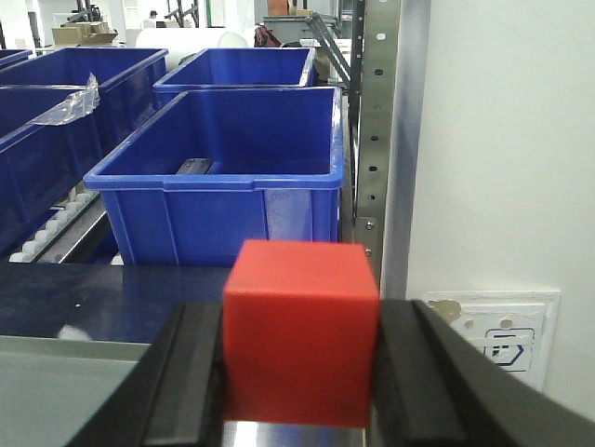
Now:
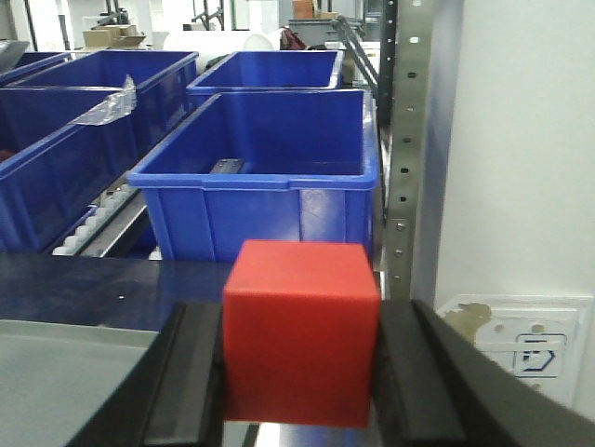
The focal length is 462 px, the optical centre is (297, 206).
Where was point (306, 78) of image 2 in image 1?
[277, 76]
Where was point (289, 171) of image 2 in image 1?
[260, 171]
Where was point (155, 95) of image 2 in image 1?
[122, 93]
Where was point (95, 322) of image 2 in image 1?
[51, 333]
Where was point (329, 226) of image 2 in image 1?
[296, 227]
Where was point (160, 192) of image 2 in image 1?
[119, 194]
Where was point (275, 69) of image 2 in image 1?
[246, 66]
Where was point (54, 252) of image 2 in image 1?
[10, 259]
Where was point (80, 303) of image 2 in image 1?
[35, 312]
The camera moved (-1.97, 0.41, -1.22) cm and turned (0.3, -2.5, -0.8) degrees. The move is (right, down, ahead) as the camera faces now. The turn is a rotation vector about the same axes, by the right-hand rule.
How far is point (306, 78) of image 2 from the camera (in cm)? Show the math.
Match in image 1: (277, 76)
Lens distortion: small
With the camera's turn undone = (277, 76) rotated by (-0.3, 2.5, 0.8) degrees = (299, 79)
Disparity in x = 299 - 306 = -7 px, too small to triangulate
Depth ~ 140.1 cm
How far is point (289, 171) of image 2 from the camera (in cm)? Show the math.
Match in image 1: (260, 171)
Lens distortion: small
With the camera's turn undone = (260, 171) rotated by (-0.3, 2.5, 0.8) degrees = (281, 173)
Disparity in x = 281 - 289 = -8 px, too small to triangulate
Depth ~ 101.9 cm
